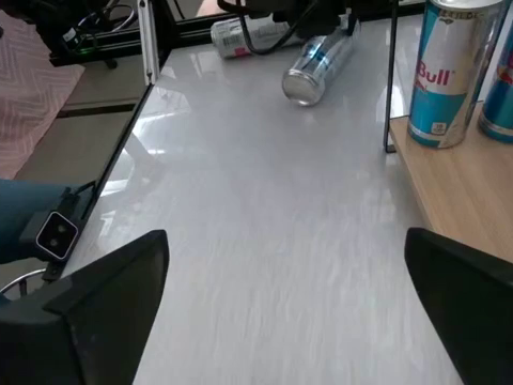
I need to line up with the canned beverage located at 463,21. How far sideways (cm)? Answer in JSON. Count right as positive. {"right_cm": 12.9}
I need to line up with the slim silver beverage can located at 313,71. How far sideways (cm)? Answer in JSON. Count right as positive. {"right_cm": 6.5}
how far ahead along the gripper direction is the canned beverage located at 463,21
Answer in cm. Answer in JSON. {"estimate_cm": 16.1}
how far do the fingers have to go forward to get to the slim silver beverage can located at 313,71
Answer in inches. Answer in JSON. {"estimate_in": 15.1}
